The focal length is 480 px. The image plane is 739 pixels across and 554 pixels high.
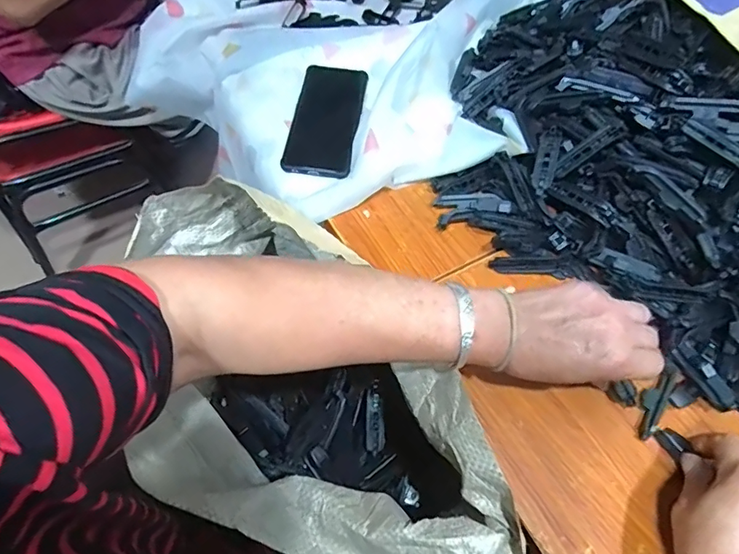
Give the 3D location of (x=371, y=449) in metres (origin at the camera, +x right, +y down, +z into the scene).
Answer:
(0.002, 0.180, 0.498)

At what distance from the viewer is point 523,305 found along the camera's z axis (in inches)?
14.30

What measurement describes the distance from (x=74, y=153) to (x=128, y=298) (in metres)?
0.783

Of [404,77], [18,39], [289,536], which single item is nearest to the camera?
[289,536]

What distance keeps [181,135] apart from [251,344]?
0.726 m

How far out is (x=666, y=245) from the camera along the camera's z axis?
0.421 metres

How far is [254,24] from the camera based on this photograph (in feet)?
2.062

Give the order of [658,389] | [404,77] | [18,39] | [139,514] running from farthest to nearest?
[18,39] > [404,77] > [658,389] > [139,514]

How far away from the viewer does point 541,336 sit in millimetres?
345

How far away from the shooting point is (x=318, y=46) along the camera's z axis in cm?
59.4

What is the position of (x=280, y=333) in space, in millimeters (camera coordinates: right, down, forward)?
(-55, 35, 295)

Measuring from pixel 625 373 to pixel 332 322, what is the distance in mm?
213

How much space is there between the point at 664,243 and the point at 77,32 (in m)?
0.834

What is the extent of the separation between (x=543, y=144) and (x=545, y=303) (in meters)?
0.188

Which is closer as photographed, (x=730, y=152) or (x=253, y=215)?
(x=730, y=152)

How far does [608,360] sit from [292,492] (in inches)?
10.42

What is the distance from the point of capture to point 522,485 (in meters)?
0.369

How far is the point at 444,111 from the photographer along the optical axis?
0.589 m

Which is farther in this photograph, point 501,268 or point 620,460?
point 501,268

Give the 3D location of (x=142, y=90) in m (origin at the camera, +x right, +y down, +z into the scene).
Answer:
(-0.295, -0.243, 0.623)

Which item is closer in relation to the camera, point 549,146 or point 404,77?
point 549,146

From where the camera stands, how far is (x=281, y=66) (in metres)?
0.585

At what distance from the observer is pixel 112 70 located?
743 mm
